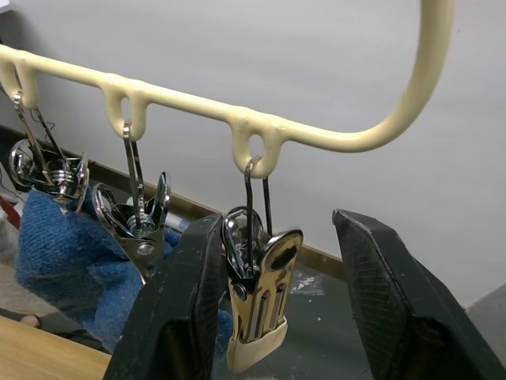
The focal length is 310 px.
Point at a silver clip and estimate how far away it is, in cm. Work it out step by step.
Pixel: (261, 257)
Opposite edges: (226, 266), (294, 263)
Apparent size = √((294 - 226)² + (266 - 263)²) = 68 px
Actual size ≈ 2.5 cm
Depth = focal length · actual size / apparent size = 310 · 2.5 / 68 = 11.4 cm
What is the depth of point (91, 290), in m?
0.158
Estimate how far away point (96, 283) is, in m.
0.153
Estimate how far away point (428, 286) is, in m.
0.064
